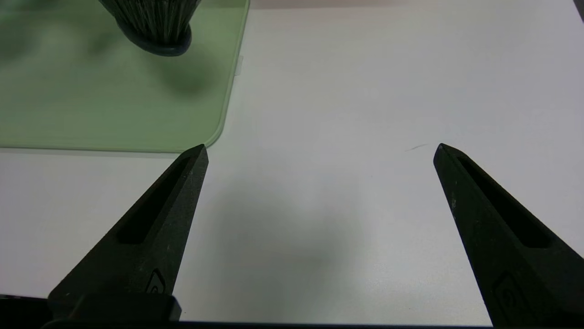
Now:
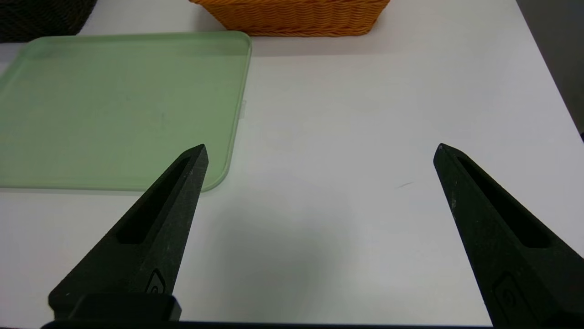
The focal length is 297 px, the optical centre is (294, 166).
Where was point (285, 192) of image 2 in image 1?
[284, 154]
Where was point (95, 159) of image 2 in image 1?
[78, 118]
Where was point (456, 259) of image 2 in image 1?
hidden
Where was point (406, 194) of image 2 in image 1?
[417, 158]
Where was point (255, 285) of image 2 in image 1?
[250, 252]
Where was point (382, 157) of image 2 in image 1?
[391, 117]
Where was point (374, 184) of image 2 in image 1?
[382, 147]
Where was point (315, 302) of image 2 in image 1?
[315, 271]
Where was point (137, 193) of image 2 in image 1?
[123, 154]
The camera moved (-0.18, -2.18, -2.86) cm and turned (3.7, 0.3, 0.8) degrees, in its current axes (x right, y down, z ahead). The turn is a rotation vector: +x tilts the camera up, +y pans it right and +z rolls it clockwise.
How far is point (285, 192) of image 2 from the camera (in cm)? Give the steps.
Same point in image 1: (284, 154)
Lens distortion: small
Without the rotation = (284, 154) rotated by (-3.7, -0.3, -0.8) degrees = (282, 173)
Shift in y = 173 - 192 = -19 px
Pixels from centre = 173 - 166 = 7 px
Depth = (focal length * move down - pixels from centre * move ahead) / shift = (297 * (-2.18) - 7 * (-2.86)) / (-19) = (-647.46 - (-20.02)) / (-19) = -627.44 / (-19) = 33.0 cm
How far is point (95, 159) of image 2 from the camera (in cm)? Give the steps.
Same point in image 1: (78, 118)
Lens distortion: small
Without the rotation = (78, 118) rotated by (-3.7, -0.3, -0.8) degrees = (77, 140)
Shift in y = 140 - 159 = -19 px
Pixels from centre = 140 - 166 = -26 px
Depth = (focal length * move down - pixels from centre * move ahead) / shift = (297 * (-2.18) - (-26) * (-2.86)) / (-19) = (-647.46 - 74.36) / (-19) = -721.82 / (-19) = 38.0 cm
